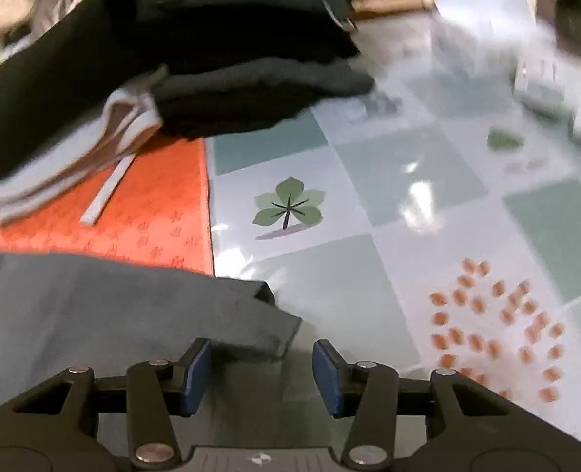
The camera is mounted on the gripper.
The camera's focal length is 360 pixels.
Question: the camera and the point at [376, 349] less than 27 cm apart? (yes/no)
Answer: yes

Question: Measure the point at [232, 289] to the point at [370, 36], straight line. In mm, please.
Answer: About 428 mm apart.

